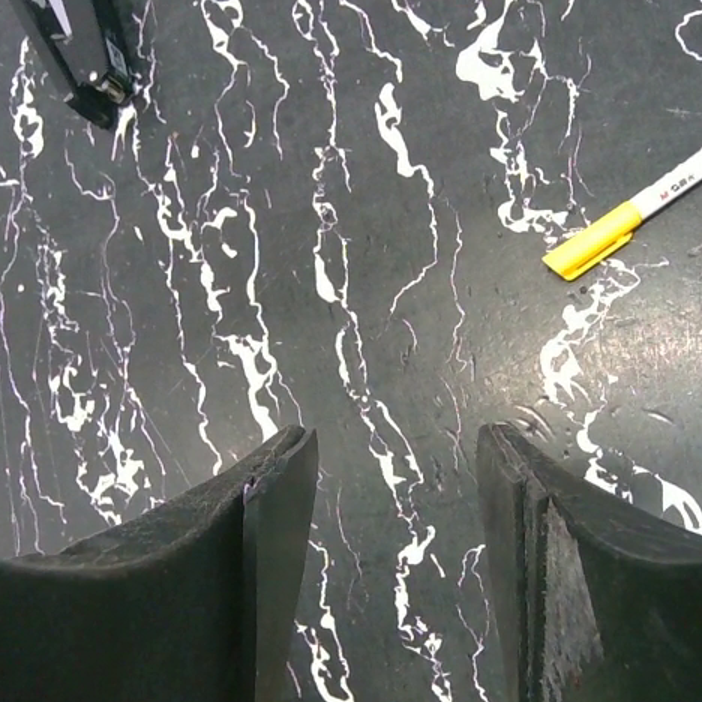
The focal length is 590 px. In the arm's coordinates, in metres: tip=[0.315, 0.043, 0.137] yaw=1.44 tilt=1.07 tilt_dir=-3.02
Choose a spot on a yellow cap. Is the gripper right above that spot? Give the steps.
Yellow cap: at (579, 254)
Going straight down, the gripper lands at: (498, 430)
Offset right in the image: about 0.040 m
Offset up in the image: about 0.073 m
Image right, in the arm's axes = (cos(yaw), sin(yaw)) = (cos(1.44), sin(1.44)) = (0.130, 0.991)
Image up, in the arm's axes = (-sin(yaw), cos(yaw)) = (-0.991, 0.130)
Move = offset right * image right + offset up * image up = 0.040 * (0.130, 0.991) + 0.073 * (-0.991, 0.130) = (-0.067, 0.049) m
New position = tip + move = (0.315, 0.043) + (-0.067, 0.049) = (0.248, 0.092) m
Distance to move = sqrt((-0.067)^2 + 0.049^2) = 0.083 m
Lined up (within 0.02 m)? 0.083 >= 0.02, so no
